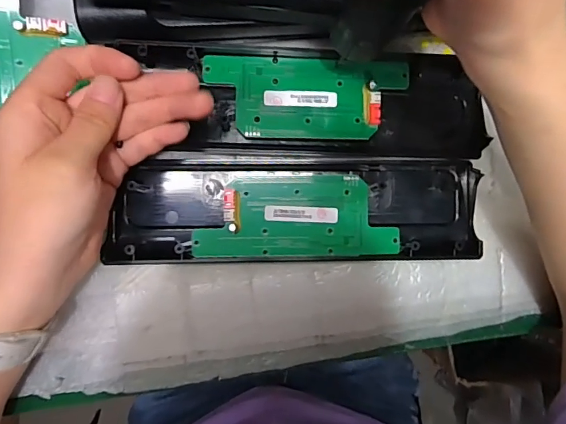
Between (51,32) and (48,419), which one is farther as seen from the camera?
(48,419)

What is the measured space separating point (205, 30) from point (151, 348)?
0.21m

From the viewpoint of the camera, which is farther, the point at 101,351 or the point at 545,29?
the point at 101,351

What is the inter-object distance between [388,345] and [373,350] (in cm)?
1.1

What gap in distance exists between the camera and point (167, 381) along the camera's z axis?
30.1cm

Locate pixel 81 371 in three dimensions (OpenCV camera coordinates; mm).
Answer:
(-134, 106, 296)

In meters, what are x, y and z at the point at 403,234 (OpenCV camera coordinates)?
(0.085, 0.016, 0.302)

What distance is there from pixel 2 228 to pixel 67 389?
13.7cm

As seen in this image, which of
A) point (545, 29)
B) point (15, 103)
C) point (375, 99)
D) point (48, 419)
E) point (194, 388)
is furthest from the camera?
point (48, 419)

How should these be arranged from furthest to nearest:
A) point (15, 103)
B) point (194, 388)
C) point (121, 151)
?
1. point (194, 388)
2. point (121, 151)
3. point (15, 103)

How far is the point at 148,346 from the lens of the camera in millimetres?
298

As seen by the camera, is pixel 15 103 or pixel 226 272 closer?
pixel 15 103

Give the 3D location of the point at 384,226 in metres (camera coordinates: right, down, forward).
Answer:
(0.071, 0.010, 0.299)

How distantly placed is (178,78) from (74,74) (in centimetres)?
5.3

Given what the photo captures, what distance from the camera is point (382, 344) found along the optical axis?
309 mm

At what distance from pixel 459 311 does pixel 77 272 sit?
0.829 ft

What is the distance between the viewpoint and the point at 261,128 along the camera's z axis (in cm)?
29.3

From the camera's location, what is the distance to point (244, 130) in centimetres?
29.2

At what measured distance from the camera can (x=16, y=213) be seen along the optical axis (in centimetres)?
21.2

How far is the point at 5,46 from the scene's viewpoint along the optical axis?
27.4 cm

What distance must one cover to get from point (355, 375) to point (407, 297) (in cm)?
19.3

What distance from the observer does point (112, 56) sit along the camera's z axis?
0.23 m

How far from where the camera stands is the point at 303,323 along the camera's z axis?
0.30 metres
